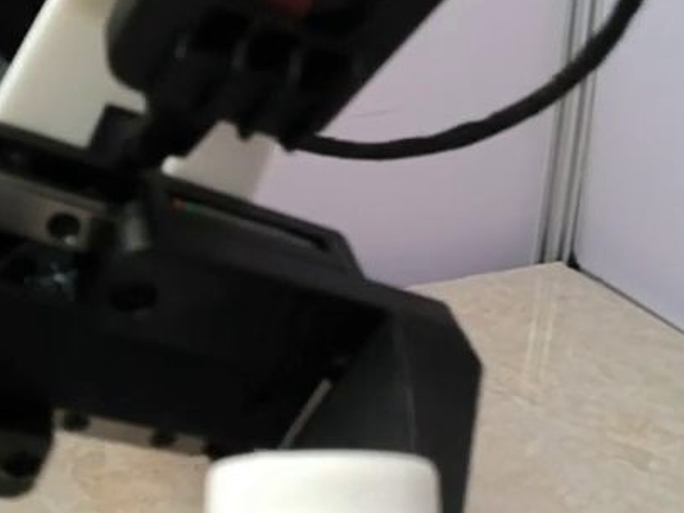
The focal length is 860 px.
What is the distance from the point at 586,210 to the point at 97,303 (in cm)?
93.2

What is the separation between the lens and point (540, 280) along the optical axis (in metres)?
0.936

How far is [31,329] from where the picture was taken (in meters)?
0.144

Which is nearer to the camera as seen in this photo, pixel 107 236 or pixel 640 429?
pixel 107 236

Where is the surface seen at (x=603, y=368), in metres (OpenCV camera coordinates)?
(0.235, 0.100, 0.758)

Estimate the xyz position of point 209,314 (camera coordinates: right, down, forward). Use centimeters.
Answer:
(-2.2, 1.0, 14.2)

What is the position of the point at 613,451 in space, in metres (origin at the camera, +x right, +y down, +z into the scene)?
(0.208, 0.149, 0.639)

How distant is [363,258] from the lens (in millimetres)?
929

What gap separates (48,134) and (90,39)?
20mm

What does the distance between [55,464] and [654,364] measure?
524mm

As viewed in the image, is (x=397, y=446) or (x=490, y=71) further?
(x=490, y=71)

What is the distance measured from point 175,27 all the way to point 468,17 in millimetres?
820

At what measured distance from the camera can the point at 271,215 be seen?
6.35 inches

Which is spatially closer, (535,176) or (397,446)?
(397,446)

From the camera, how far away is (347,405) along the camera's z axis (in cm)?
15.6

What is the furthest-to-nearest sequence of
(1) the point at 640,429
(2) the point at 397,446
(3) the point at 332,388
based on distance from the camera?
(1) the point at 640,429, (3) the point at 332,388, (2) the point at 397,446

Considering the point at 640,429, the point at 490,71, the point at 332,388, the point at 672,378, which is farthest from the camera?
the point at 490,71

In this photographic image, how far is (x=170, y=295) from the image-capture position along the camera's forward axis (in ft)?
0.453

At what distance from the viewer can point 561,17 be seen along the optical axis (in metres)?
0.939

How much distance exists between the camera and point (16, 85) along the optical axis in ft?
0.450

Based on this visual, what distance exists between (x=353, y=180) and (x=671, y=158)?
0.334m

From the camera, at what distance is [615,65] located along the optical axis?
92.0cm

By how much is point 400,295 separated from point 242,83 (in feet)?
0.203
